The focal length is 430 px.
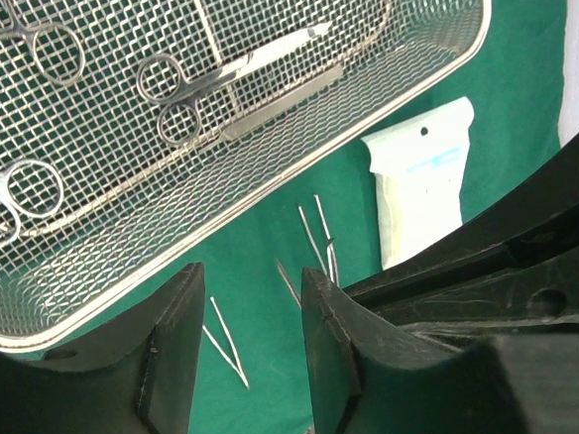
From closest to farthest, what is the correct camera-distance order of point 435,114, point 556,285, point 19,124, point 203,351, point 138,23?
point 556,285 → point 19,124 → point 138,23 → point 203,351 → point 435,114

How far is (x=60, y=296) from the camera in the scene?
0.194m

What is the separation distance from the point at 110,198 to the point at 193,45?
100mm

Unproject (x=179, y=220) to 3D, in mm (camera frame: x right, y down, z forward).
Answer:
(-58, 2, 223)

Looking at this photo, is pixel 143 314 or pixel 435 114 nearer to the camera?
pixel 143 314

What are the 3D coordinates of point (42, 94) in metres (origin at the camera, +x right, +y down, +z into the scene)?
(-0.122, -0.061, 0.202)

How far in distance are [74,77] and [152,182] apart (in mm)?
72

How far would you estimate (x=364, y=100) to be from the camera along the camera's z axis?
28.4 cm

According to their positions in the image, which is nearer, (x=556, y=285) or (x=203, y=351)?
(x=556, y=285)

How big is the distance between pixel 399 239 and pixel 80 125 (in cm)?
27.5

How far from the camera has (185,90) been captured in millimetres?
243

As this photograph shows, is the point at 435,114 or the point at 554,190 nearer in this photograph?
the point at 554,190

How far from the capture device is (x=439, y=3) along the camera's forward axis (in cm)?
31.3

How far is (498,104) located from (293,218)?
0.270 meters

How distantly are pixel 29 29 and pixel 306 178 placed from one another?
7.98 inches

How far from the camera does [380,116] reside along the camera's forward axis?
0.264 meters

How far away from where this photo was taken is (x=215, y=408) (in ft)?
1.131

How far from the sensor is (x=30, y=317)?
183 mm

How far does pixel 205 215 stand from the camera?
221 mm

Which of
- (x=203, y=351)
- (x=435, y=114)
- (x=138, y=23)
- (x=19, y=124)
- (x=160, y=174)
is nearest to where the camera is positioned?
(x=19, y=124)

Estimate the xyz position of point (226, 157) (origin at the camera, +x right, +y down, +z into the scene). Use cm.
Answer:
(-4.0, -3.8, 26.9)

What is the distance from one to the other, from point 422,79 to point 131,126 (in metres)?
0.184

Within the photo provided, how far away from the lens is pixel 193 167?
265mm
